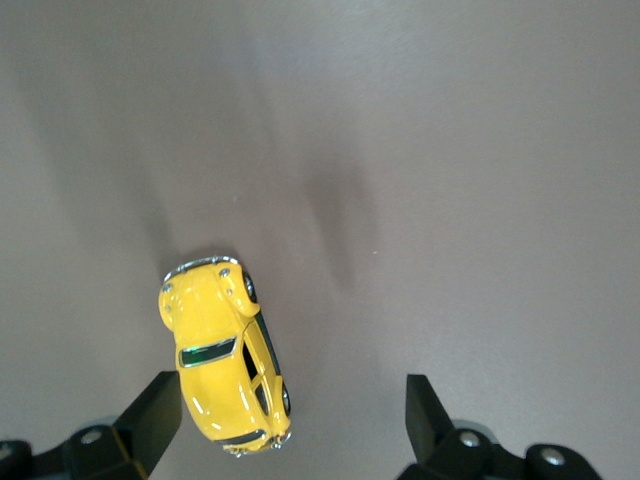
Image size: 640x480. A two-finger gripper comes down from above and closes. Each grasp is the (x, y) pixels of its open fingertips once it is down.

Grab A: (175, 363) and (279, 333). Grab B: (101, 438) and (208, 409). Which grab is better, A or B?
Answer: A

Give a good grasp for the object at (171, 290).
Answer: [[177, 374], [287, 348]]

